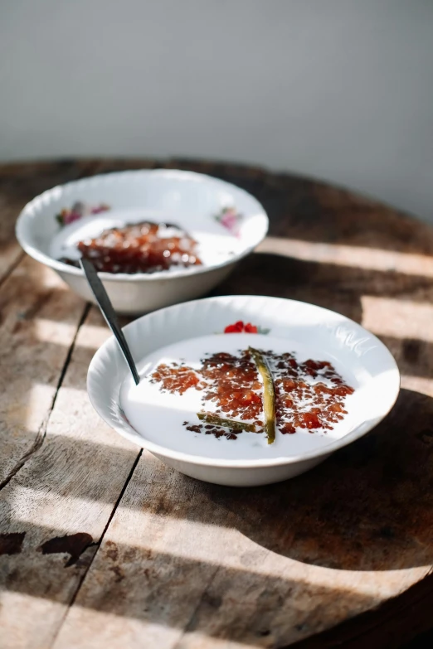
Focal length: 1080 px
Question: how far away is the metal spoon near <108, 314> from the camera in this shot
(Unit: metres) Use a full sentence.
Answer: From the lens, the metal spoon near <108, 314> is about 0.646 m away.

